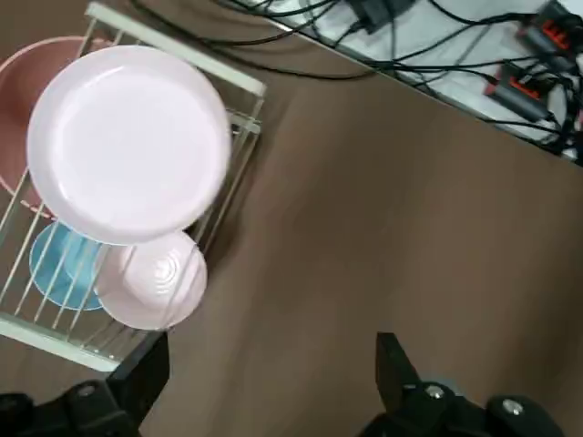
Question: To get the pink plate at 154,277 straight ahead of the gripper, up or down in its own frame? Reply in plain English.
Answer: In gripper coordinates, pointing straight at the pink plate at 154,277 requires the gripper to move down.

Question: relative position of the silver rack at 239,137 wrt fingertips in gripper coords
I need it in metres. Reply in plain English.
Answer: It needs 0.077 m left, 0.130 m up and 0.377 m forward.

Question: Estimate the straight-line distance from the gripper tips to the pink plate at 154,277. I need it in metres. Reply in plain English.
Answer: 0.300 m away.

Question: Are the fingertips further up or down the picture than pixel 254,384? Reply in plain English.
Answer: In the picture, the fingertips appear further up.

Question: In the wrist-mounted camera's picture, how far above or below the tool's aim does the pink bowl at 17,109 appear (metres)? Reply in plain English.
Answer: 0.146 m up relative to the gripper axis.

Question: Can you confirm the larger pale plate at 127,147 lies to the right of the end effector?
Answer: No.

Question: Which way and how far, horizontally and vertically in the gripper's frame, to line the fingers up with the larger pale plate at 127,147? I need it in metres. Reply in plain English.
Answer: To center the larger pale plate at 127,147 on the tool axis, the gripper moves 0.153 m left and 0.100 m up.

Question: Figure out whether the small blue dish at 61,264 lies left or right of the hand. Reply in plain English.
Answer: I'm going with left.

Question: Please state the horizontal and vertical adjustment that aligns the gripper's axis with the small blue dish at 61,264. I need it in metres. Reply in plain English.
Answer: The sideways and vertical offset from the gripper's axis to the small blue dish at 61,264 is 0.273 m left and 0.032 m down.

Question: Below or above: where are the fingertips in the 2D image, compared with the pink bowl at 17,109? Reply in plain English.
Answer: In the 2D image, the fingertips are below the pink bowl at 17,109.

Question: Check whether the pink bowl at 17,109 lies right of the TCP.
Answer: No.

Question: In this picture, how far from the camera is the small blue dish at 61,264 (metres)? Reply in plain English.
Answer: The depth is 0.419 m.

